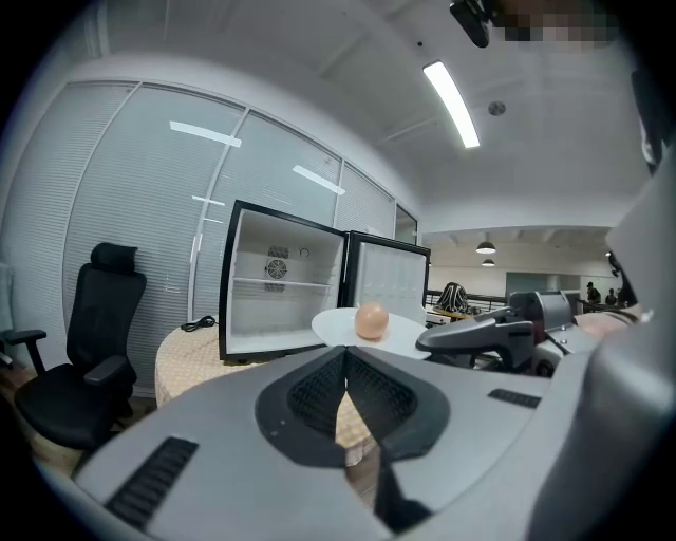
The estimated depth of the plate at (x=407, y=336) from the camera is 17 cm.
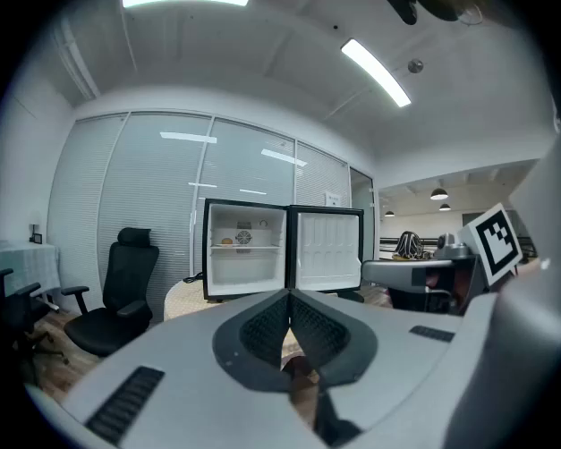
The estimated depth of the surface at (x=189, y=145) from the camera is 114 cm.
